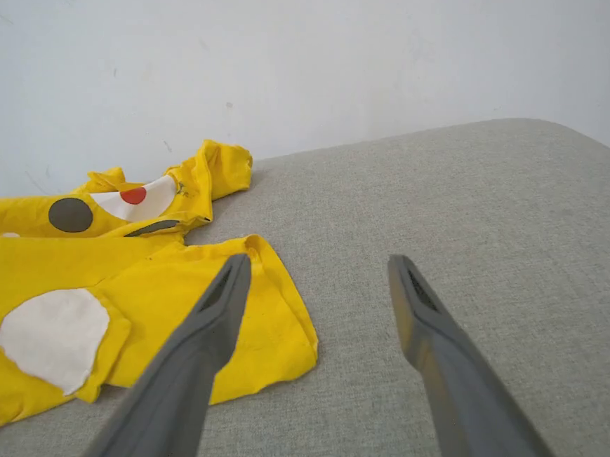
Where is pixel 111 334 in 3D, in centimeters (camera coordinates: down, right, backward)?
(6.1, -11.0, -20.2)

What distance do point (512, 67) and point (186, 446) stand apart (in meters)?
0.64

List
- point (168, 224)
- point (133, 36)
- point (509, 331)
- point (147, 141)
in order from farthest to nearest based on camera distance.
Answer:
point (147, 141) > point (133, 36) > point (168, 224) > point (509, 331)

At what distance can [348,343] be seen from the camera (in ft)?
0.63

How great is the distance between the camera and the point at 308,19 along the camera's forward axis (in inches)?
18.74

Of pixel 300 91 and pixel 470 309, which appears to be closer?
pixel 470 309

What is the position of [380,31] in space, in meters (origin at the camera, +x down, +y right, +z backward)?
(-0.285, 0.108, -0.485)

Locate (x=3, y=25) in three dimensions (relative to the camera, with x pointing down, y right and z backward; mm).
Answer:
(-287, -427, -478)

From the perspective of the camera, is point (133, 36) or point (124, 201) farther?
point (133, 36)

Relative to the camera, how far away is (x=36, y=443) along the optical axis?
0.18 metres

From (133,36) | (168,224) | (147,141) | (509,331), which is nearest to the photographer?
(509,331)

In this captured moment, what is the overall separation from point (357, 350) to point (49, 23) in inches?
23.60

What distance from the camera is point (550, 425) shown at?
0.480ft

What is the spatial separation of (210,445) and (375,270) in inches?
5.34

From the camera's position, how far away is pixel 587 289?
0.632 feet

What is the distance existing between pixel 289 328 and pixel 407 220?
13.1cm

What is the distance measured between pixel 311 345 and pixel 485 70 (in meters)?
0.53

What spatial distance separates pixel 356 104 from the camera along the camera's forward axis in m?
0.54

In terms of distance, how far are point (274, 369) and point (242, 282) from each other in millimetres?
104

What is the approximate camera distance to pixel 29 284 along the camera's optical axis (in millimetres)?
233

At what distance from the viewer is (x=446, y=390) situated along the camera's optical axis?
70 millimetres

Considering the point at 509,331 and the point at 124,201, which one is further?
the point at 124,201

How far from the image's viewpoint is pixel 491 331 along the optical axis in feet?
0.60
